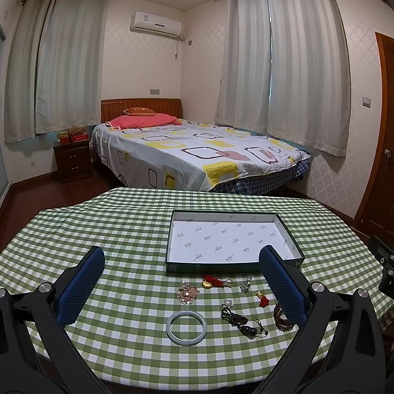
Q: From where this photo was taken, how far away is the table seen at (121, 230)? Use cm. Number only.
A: 49.5
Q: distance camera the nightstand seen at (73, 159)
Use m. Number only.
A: 1.845
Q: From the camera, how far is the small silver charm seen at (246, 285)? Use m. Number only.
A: 0.352
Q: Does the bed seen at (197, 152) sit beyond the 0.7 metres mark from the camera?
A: Yep
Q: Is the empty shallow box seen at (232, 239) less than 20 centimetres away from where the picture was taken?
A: Nope
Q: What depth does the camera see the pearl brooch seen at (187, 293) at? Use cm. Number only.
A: 33.6
